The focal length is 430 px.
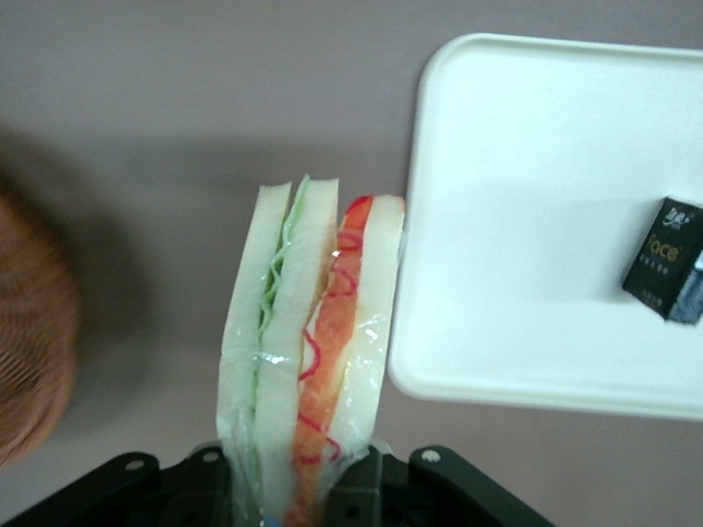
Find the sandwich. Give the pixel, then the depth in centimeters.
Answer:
[313, 350], 11.2 centimeters

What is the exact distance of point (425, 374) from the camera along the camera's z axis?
0.356 m

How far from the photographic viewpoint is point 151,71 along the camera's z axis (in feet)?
0.948

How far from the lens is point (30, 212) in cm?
32.2

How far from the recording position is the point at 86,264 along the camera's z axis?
33.7cm

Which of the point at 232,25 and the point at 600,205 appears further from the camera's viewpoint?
the point at 600,205

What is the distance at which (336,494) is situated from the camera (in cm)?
9.2

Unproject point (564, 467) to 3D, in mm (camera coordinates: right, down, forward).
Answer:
(192, 182, 387)

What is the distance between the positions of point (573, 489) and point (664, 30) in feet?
1.241

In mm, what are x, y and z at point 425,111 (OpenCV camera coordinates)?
(48, -107, 287)

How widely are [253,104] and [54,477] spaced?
405 mm

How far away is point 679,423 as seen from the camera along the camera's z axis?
366 millimetres

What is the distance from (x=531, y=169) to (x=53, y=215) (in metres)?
0.357

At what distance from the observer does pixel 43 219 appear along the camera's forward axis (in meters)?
0.326

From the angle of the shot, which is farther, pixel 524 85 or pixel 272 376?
pixel 524 85

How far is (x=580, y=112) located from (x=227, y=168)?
0.247m

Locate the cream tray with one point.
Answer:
(517, 221)

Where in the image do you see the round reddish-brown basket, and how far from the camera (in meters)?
(28, 342), 0.290 meters

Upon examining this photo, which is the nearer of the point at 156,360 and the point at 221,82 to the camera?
the point at 221,82

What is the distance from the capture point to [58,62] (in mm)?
289
